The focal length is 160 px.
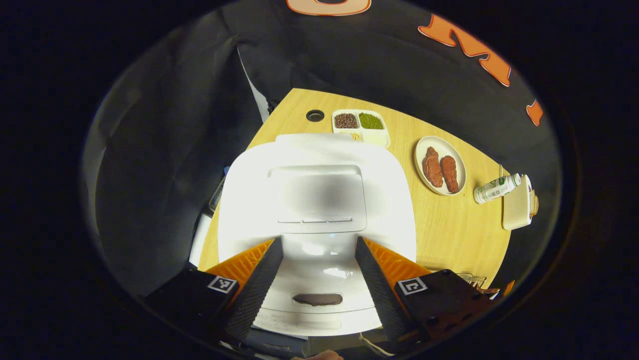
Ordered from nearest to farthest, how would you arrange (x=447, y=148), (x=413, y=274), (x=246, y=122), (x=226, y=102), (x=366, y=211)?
(x=413, y=274) → (x=366, y=211) → (x=447, y=148) → (x=226, y=102) → (x=246, y=122)

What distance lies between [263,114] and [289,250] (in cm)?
111.1

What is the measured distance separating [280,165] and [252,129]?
973mm

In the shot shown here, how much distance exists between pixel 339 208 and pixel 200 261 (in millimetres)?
445

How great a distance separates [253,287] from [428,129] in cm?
65.0

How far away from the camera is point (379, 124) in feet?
1.386

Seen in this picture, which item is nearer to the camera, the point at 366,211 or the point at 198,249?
the point at 366,211

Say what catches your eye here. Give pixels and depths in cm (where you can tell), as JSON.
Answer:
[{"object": "white rounded plastic rice cooker", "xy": [317, 200], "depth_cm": 18.1}, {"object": "dark oval button", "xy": [317, 299]}]

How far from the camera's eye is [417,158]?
1.189 ft

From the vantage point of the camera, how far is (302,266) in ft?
0.494

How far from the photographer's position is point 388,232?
0.523 ft

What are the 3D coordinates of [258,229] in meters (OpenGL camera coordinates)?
(-0.068, -0.063, -0.164)

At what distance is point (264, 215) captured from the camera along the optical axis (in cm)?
17.2

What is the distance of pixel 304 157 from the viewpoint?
0.656 feet

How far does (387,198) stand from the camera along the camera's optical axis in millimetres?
178

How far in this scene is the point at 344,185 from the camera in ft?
0.615

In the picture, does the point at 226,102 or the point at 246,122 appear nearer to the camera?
the point at 226,102

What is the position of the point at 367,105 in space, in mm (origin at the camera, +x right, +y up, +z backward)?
(171, 300, -488)
